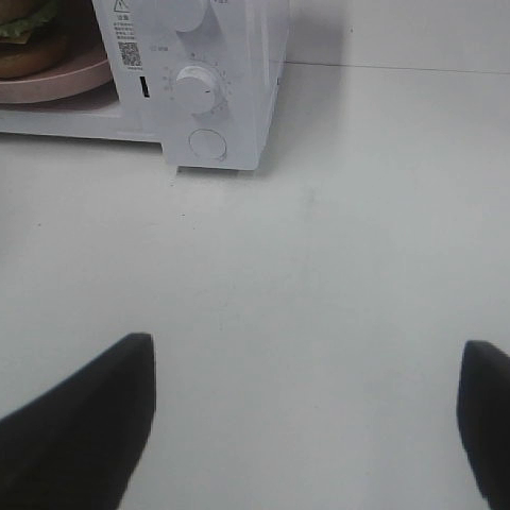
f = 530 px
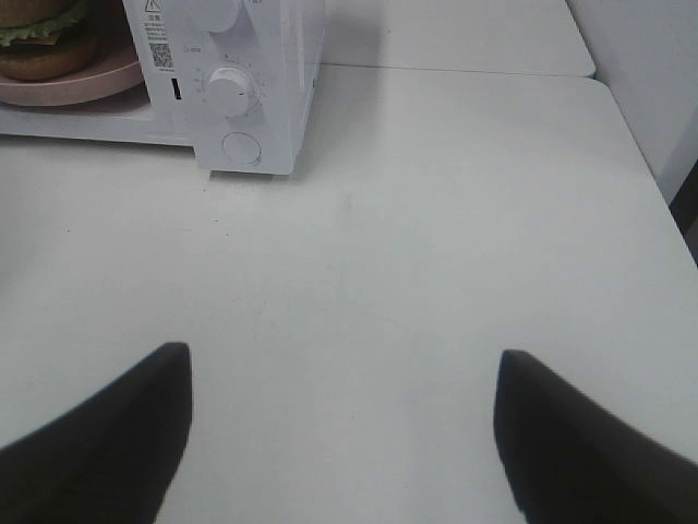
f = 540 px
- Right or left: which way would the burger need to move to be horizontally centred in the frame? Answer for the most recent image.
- right
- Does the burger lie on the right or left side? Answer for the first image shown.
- left
